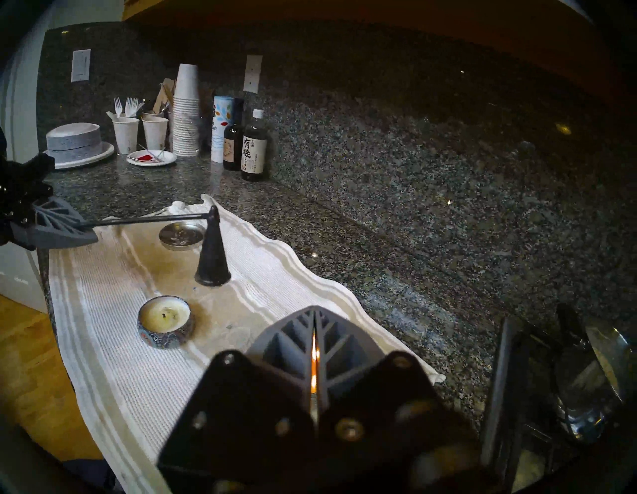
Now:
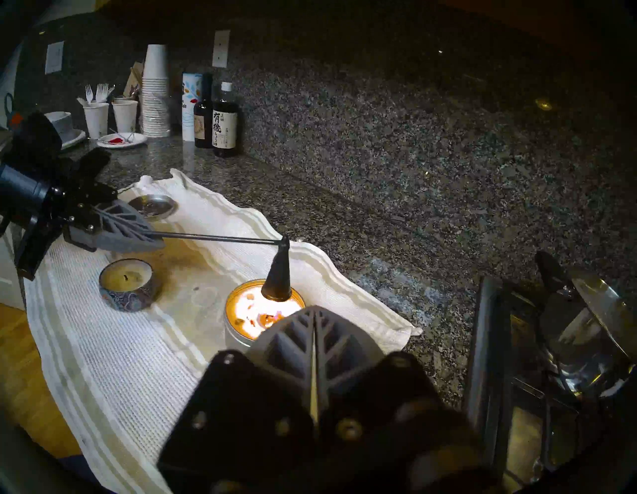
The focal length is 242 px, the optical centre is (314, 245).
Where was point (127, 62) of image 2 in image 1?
[156, 78]
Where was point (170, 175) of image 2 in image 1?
[201, 201]
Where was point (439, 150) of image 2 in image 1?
[467, 190]
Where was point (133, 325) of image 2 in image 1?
[171, 363]
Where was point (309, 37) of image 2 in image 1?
[342, 70]
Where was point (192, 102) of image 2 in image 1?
[223, 125]
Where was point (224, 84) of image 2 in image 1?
[256, 111]
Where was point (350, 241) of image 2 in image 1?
[375, 277]
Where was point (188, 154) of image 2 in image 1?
[217, 176]
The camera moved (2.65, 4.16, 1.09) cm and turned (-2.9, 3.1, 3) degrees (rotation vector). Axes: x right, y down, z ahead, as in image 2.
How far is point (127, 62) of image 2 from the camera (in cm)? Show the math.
Same point in image 1: (156, 78)
Lens distortion: too large to triangulate
Depth ~ 73.4 cm
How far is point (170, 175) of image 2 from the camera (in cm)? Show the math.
Same point in image 1: (201, 201)
Lens distortion: too large to triangulate
Depth ~ 53.8 cm
